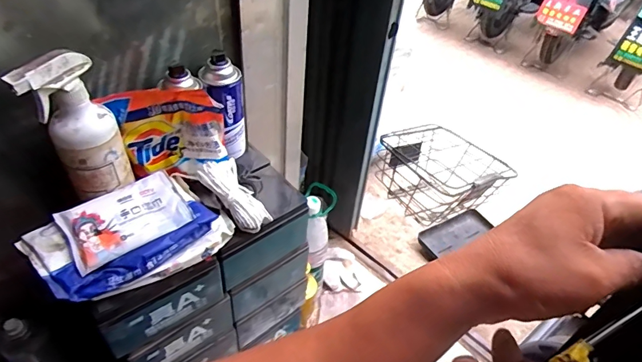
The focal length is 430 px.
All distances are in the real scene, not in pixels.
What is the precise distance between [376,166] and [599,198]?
1.18 m

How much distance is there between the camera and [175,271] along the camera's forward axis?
19.88 inches

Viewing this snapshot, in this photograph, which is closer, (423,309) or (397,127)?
(423,309)

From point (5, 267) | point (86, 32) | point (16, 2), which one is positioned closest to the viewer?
point (16, 2)

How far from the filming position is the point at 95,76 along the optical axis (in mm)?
510

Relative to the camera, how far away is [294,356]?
291 millimetres

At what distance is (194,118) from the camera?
554 millimetres

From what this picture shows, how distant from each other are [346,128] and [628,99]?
6.629 feet

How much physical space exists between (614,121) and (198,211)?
222.5 cm

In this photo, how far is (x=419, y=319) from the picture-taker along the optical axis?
0.899ft

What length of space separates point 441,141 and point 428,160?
84 mm

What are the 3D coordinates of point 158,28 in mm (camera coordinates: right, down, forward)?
(-212, -199, 554)

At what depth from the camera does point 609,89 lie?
7.525ft

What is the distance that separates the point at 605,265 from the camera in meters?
0.26

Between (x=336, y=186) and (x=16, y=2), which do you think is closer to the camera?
(x=16, y=2)

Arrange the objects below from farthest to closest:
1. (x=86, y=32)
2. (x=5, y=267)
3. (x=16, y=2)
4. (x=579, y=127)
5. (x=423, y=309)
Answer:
(x=579, y=127)
(x=5, y=267)
(x=86, y=32)
(x=16, y=2)
(x=423, y=309)

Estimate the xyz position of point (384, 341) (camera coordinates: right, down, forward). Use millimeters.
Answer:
(42, 106, 280)

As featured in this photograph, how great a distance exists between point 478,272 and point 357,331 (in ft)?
0.29

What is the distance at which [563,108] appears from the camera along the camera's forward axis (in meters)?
2.01

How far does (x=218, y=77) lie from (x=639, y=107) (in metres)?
2.57

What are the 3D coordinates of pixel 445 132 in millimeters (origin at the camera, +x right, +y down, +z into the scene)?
(438, -170, 1496)

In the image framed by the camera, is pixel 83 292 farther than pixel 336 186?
No

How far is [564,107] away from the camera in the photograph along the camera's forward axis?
201.6 cm
